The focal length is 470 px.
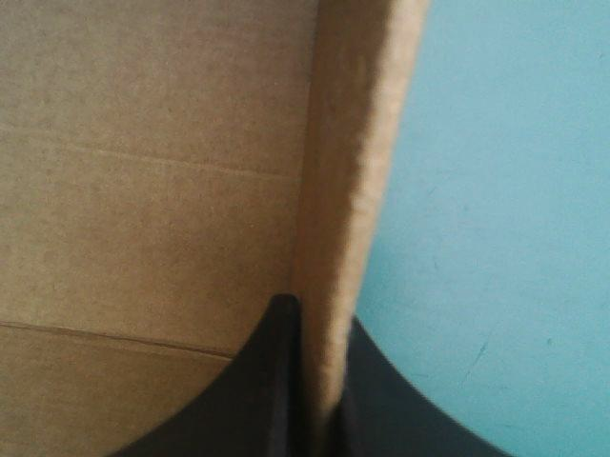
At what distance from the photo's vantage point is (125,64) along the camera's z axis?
16.1cm

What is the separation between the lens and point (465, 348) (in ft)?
0.889

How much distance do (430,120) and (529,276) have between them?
10.6cm

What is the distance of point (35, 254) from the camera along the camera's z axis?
0.564ft

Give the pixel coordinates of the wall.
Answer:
[349, 170]

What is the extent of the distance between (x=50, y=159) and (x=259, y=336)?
0.115 metres

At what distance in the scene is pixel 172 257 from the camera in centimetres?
17.1

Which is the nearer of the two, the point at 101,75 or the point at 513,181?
the point at 101,75

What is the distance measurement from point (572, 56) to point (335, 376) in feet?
0.876

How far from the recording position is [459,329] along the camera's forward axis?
0.891ft

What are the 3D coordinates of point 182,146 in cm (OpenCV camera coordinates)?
(-4.3, -2.1, 16.6)

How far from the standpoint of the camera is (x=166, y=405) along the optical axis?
7.02 inches

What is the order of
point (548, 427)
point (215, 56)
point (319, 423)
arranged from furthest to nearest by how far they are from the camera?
point (548, 427)
point (215, 56)
point (319, 423)

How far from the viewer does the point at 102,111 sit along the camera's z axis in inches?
6.46

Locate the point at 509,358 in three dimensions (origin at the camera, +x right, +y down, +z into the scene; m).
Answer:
(0.117, 0.086, 0.270)

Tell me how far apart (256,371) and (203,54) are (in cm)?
11.5

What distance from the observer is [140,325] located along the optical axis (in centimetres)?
17.4

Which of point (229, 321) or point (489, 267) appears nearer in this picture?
point (229, 321)
